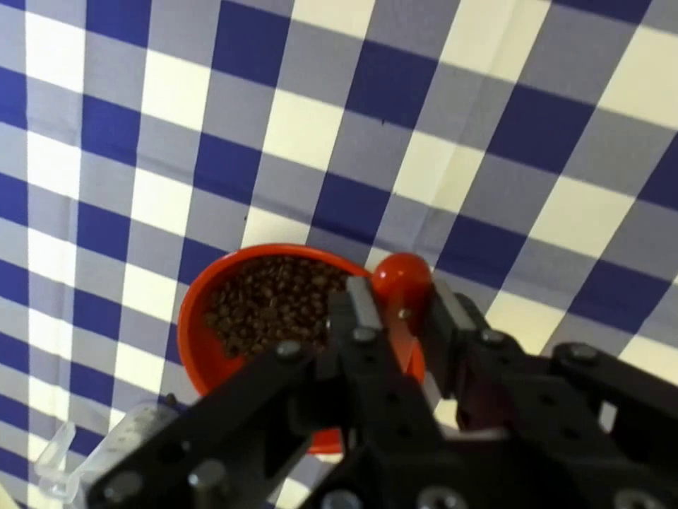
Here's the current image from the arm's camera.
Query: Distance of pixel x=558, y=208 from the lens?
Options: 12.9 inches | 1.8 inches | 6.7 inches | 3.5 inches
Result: 12.9 inches
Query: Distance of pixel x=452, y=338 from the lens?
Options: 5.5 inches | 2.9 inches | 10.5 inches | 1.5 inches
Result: 5.5 inches
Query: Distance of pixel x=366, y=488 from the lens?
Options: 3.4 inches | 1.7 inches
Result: 3.4 inches
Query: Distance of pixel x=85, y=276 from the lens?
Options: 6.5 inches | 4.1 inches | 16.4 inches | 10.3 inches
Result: 16.4 inches
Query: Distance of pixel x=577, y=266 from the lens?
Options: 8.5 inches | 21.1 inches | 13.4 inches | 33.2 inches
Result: 13.4 inches
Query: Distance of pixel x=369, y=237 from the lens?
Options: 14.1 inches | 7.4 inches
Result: 14.1 inches
